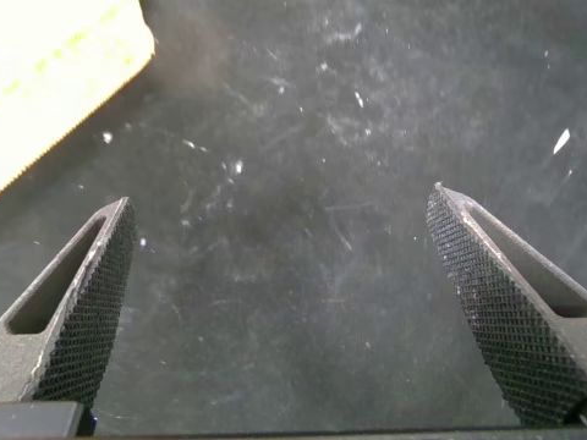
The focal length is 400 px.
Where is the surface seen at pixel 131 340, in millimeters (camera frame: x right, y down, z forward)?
(-94, 70, 220)

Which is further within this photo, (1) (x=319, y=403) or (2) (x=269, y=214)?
(2) (x=269, y=214)

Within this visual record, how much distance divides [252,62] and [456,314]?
0.721ft

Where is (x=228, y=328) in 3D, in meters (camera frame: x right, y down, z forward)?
(-0.039, 0.064, 0.231)

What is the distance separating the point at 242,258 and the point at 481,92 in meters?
0.218

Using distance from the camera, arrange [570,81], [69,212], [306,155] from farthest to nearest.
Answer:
1. [570,81]
2. [306,155]
3. [69,212]

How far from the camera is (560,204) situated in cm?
28.9

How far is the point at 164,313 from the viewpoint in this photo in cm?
22.7

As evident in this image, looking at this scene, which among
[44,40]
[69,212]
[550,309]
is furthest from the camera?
[69,212]

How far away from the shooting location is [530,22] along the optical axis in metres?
0.337

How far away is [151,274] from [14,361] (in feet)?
0.571

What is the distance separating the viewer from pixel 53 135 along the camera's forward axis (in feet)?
0.796

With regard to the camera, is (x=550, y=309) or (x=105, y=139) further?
(x=105, y=139)

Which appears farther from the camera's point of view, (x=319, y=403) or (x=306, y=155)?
(x=306, y=155)

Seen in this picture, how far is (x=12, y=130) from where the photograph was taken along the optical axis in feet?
0.698

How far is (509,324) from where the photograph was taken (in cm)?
8.6

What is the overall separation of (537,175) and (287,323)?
0.204 meters

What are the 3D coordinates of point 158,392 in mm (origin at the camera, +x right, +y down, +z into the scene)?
(-76, 97, 214)

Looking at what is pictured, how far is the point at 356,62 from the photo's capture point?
0.988 feet

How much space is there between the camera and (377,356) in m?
0.240

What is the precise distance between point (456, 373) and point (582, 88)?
0.239 metres

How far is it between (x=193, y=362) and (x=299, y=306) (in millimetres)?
70

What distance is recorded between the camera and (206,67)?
0.282 metres
